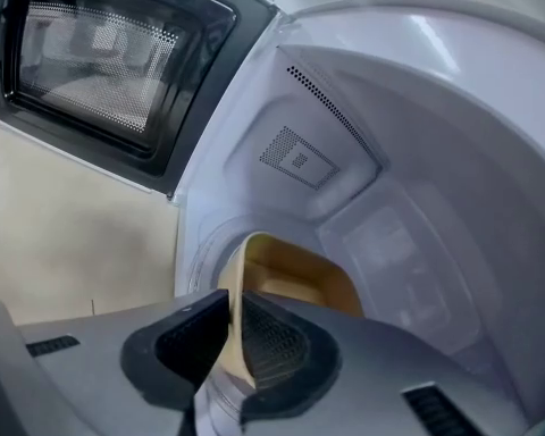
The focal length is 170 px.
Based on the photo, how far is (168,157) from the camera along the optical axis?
0.547 feet

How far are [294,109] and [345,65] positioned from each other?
63 millimetres

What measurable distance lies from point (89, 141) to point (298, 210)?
337mm

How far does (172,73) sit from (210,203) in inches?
6.07

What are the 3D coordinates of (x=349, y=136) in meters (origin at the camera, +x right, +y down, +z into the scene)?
(0.097, -0.097, 0.195)

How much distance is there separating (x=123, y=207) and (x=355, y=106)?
11.58 inches

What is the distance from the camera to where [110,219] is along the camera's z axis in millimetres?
147

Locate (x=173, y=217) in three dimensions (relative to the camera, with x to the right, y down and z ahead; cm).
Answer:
(-13.5, 0.1, 21.0)

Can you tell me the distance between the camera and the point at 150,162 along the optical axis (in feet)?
0.55

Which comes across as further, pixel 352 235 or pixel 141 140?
pixel 352 235

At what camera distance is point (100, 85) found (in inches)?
3.70

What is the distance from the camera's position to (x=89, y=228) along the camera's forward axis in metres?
0.12

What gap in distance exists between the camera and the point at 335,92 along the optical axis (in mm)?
140

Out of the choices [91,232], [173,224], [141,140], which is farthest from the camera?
[173,224]

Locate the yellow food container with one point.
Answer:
(299, 270)

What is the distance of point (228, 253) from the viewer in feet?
0.62

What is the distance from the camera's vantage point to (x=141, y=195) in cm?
19.0

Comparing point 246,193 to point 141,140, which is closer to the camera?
point 141,140
